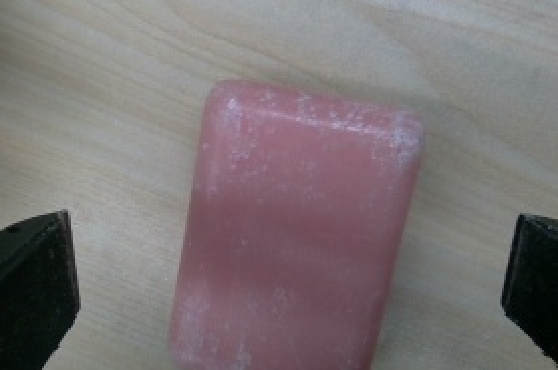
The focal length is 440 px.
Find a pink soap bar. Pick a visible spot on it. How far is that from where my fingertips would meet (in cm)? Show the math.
Where the fingertips would meet: pixel (283, 224), depth ≈ 11.2 cm
Pink soap bar: pixel (297, 246), depth ≈ 10.3 cm
Ahead = object depth - fingertip depth = 10.3 - 11.2 = -0.9 cm
Right of the fingertips ≈ 0.2 cm
Down from the fingertips ≈ 0.5 cm
Straight-line distance = √(ahead² + right² + down²) = √((-0.9)² + 0.2² + 0.5²) = 1.0 cm
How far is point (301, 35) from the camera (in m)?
0.125
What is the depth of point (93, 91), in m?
0.135
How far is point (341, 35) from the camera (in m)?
0.124
